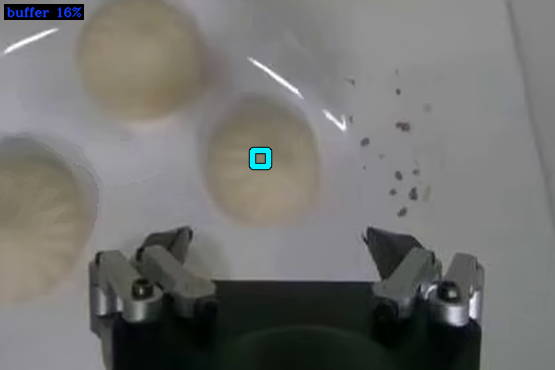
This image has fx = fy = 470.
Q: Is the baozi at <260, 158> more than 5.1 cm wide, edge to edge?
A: Yes.
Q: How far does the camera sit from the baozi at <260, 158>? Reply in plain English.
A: Somewhere near 33.6 cm.
